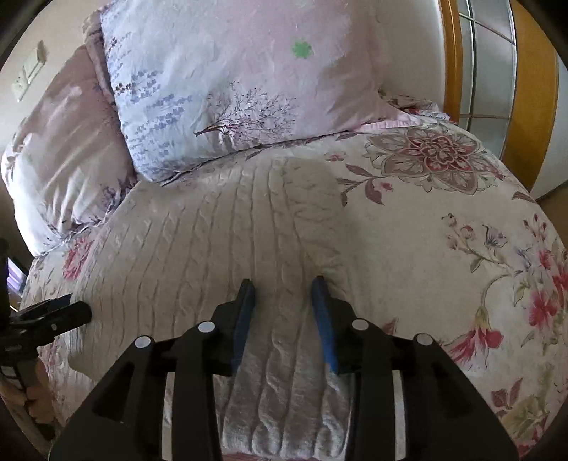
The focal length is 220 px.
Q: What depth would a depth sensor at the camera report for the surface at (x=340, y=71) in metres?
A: 0.212 m
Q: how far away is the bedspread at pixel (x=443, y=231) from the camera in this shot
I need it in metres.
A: 0.150 m
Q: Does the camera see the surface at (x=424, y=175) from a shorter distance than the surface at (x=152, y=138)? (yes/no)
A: yes
